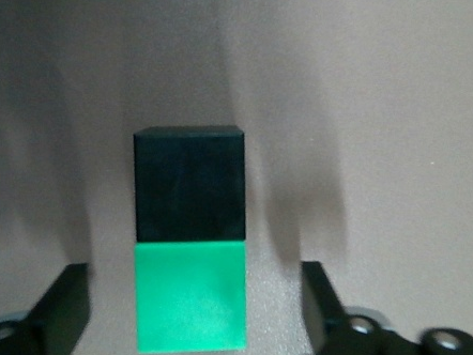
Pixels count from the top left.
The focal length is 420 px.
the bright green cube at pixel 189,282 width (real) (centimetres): 3.3
